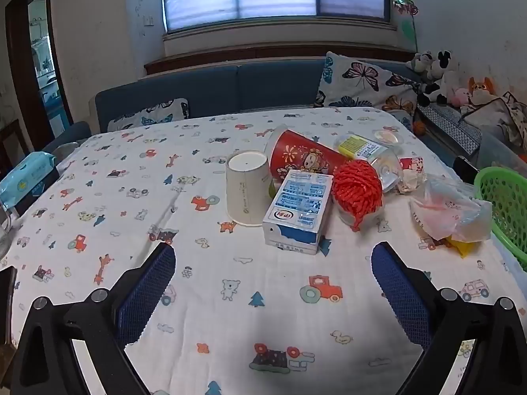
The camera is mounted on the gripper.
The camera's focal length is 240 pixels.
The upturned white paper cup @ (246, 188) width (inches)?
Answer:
That'd be about 2.1 in.
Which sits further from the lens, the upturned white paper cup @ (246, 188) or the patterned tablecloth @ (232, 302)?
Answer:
It would be the upturned white paper cup.
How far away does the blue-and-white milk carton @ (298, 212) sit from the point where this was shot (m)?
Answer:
Maybe 0.275 m.
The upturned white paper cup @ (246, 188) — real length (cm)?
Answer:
Around 9.8 cm, longest side.
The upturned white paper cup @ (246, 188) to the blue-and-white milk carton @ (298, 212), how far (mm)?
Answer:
Approximately 66 mm.
